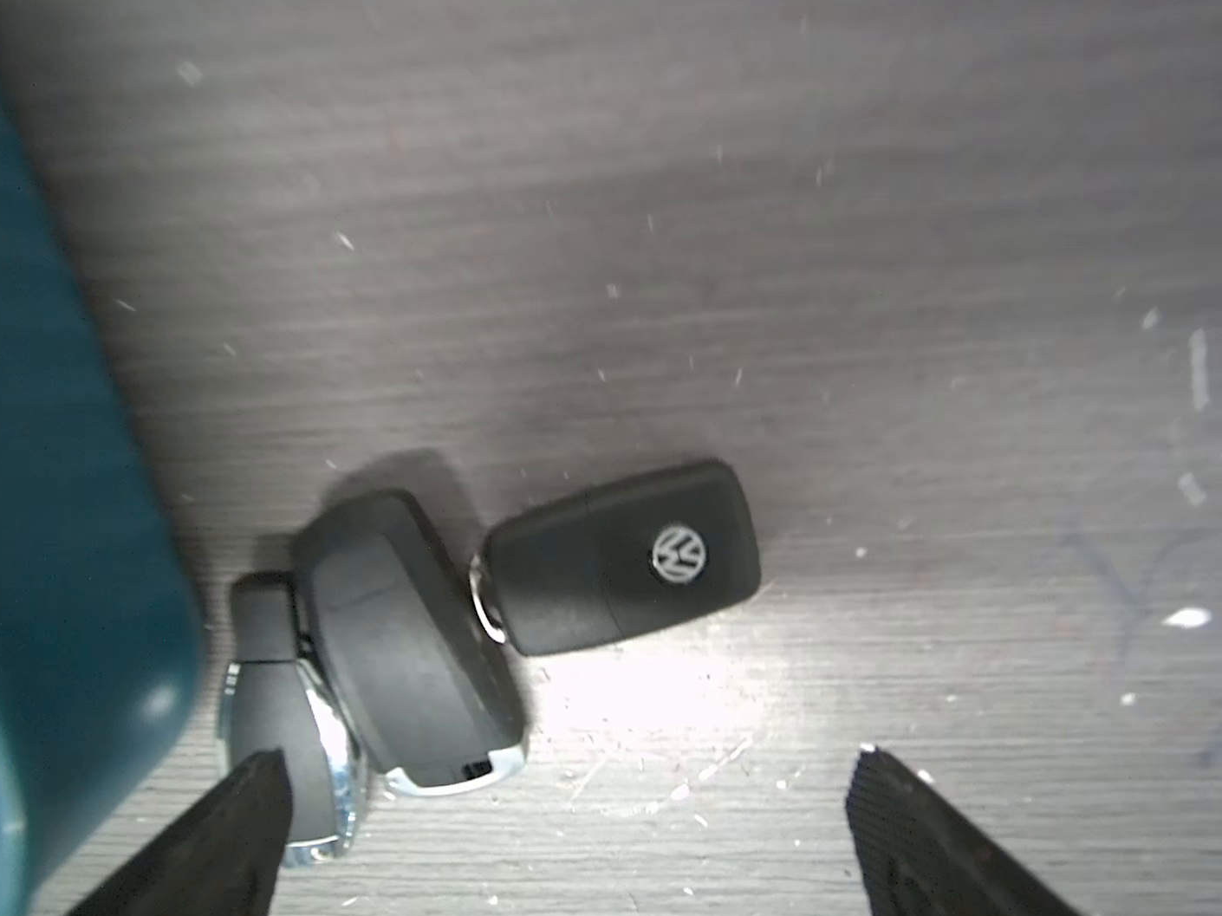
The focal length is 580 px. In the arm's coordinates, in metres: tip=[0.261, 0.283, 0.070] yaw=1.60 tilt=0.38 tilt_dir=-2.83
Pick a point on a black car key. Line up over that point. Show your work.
Black car key: at (626, 560)
Spot straight below the gripper: (614, 657)
Error right in the image ~ 0.003 m
Error up in the image ~ 0.022 m
Image right, in the arm's axes = (cos(yaw), sin(yaw)) = (cos(1.60), sin(1.60)) = (-0.029, 1.000)
Image up, in the arm's axes = (-sin(yaw), cos(yaw)) = (-1.000, -0.029)
Move = error right * image right + error up * image up = 0.003 * (-0.029, 1.000) + 0.022 * (-1.000, -0.029) = (-0.022, 0.002) m
New position = tip + move = (0.261, 0.283) + (-0.022, 0.002) = (0.239, 0.285) m
Length of the move = sqrt((-0.022)**2 + 0.002**2) = 0.022 m
Lined up to begin with (within 0.02 m)? 0.022 >= 0.02, so no
